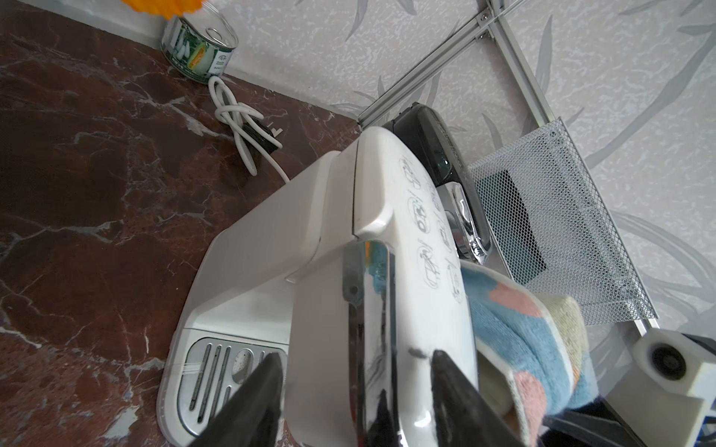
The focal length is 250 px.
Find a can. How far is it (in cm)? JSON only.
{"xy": [200, 41], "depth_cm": 30.7}
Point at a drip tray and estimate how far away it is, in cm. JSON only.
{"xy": [222, 362], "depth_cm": 23.9}
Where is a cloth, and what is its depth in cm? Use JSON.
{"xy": [530, 331], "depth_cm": 15.2}
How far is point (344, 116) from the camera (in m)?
0.646
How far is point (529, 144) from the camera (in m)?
0.479
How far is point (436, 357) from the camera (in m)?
0.088
